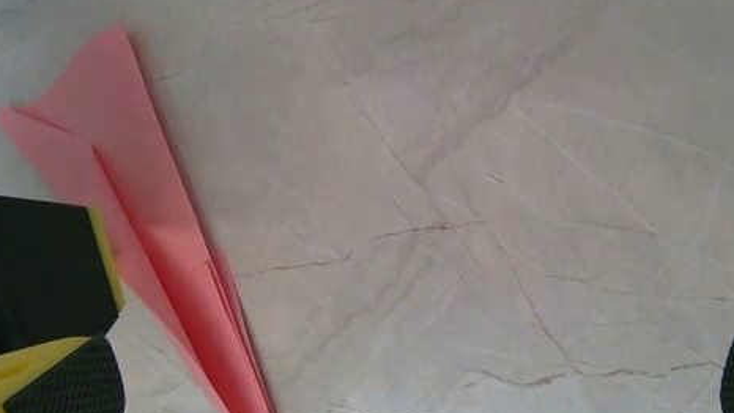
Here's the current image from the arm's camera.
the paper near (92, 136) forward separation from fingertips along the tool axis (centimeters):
16.4
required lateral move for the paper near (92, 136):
left
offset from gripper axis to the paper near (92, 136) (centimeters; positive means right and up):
-13.7, -4.3
